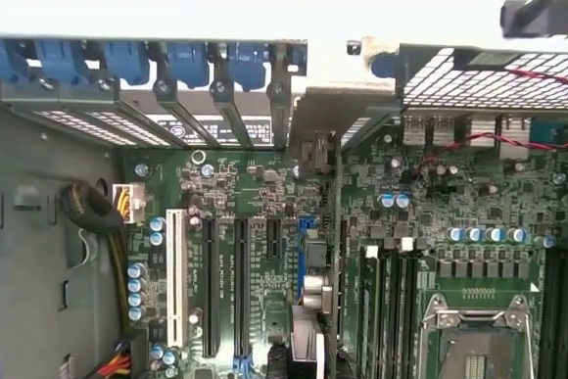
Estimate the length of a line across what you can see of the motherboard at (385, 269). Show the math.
Actual size: about 27.4 cm
Edge pixels: (129, 256), (544, 278)
Size in pixels = sqrt((544 - 129)^2 + (278 - 256)^2) = 416 px
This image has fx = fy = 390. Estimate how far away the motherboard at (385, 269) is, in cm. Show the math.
Depth = focal length * actual size / size in pixels = 390 * 27.4 / 416 = 25.7 cm
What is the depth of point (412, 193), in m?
0.249
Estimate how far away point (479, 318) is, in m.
0.252
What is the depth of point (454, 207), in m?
0.250
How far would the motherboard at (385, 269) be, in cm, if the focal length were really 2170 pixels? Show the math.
Depth = focal length * actual size / size in pixels = 2170 * 27.4 / 416 = 142.9 cm
